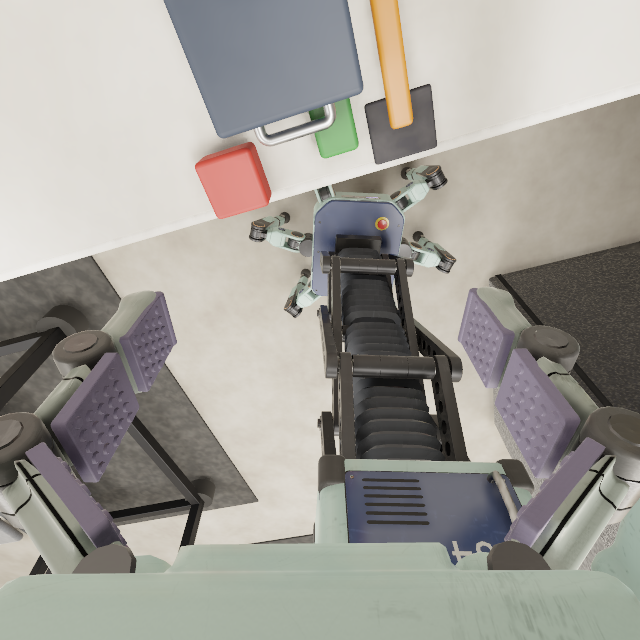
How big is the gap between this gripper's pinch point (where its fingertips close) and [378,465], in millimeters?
436

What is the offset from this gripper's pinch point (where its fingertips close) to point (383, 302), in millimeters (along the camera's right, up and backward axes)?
(167, 44, -856)

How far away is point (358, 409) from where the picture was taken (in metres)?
0.716

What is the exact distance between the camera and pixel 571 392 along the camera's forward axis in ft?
0.299

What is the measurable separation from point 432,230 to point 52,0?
4.601 ft

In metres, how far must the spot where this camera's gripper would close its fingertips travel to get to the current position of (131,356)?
0.062

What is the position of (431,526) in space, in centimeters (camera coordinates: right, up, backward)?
(13.2, -24.5, -45.2)

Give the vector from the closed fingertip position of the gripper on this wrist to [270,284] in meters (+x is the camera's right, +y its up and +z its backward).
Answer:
(-0.229, 0.163, -1.629)

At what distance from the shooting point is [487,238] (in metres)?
1.651

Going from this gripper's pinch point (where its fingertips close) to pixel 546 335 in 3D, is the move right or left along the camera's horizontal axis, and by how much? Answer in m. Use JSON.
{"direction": "right", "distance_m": 0.065}

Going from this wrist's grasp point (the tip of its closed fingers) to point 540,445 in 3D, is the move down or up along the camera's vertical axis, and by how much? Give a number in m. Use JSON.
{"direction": "down", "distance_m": 0.032}

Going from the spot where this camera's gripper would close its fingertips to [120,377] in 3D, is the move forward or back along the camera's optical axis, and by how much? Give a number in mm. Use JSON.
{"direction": "back", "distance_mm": 34}

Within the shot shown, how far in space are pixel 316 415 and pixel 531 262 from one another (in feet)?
4.580

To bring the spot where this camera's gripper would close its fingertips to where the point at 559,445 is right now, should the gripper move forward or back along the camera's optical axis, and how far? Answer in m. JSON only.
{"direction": "back", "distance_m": 0.052}

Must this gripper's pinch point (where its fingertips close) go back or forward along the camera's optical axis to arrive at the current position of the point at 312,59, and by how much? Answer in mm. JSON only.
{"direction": "forward", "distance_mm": 293}

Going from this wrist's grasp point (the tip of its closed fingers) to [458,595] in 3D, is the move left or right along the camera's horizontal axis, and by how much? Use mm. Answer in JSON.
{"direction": "right", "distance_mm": 17}

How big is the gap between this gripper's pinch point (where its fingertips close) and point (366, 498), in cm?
41.0

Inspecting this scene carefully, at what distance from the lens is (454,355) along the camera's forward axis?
74.0cm

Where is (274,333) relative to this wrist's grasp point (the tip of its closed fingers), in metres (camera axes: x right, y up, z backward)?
(-0.229, -0.070, -1.789)

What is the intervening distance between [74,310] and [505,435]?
230.6 centimetres
